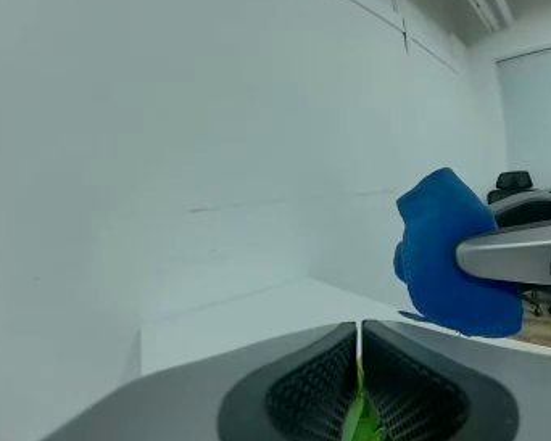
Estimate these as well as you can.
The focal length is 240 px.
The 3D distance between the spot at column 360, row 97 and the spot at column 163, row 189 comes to 91.2 cm.
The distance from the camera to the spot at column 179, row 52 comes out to 69.2 cm.
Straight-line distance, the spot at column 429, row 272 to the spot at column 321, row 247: 83.6 cm.
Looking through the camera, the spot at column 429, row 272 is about 13.3 cm away.
